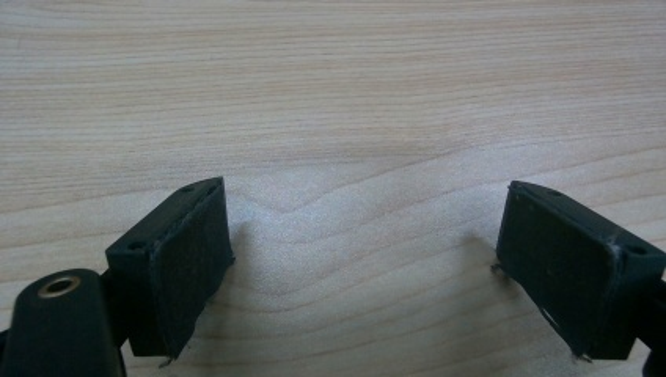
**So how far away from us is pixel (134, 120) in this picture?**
123 millimetres

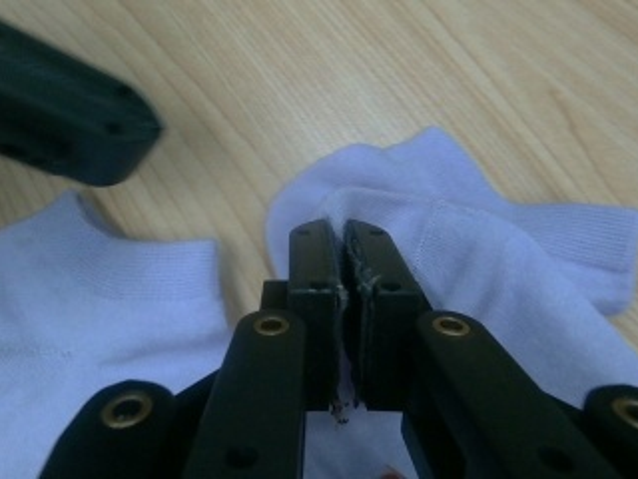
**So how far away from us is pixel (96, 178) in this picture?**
100 millimetres

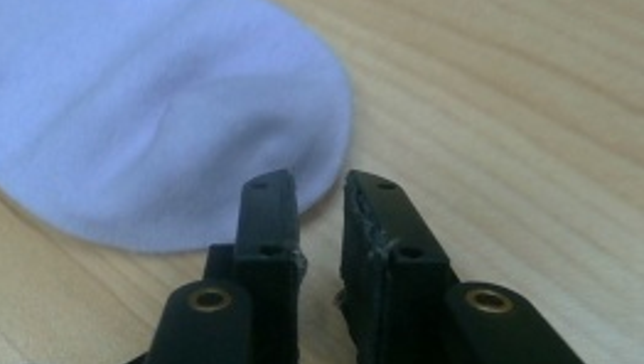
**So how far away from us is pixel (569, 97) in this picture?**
150 millimetres

